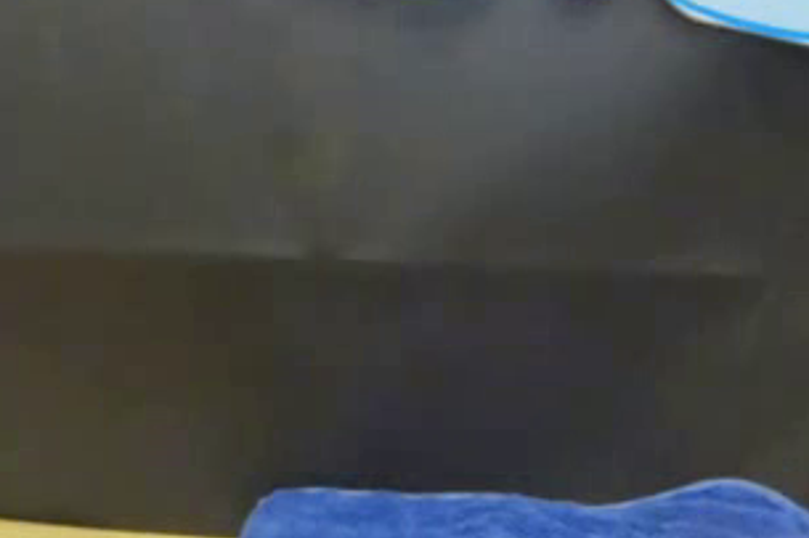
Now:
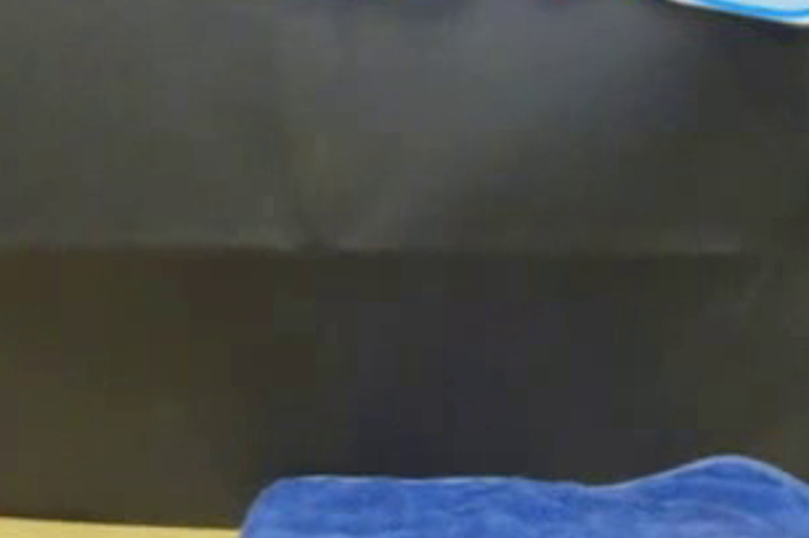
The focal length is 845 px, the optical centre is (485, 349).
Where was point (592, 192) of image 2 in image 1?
[604, 209]
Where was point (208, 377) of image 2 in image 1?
[209, 385]
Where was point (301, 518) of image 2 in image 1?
[300, 531]
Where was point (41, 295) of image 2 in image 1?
[42, 296]
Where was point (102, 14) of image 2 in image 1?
[115, 11]
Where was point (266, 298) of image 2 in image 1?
[271, 306]
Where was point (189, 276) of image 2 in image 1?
[194, 282]
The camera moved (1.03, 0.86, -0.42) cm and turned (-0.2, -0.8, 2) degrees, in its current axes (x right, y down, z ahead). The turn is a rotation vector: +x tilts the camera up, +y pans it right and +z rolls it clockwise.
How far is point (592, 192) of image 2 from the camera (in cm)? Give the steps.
Same point in image 1: (604, 209)
Lens distortion: too large to triangulate
Depth by eye ≈ 51.2 cm
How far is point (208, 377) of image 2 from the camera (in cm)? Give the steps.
Same point in image 1: (209, 385)
Lens distortion: too large to triangulate
Depth by eye ≈ 47.8 cm
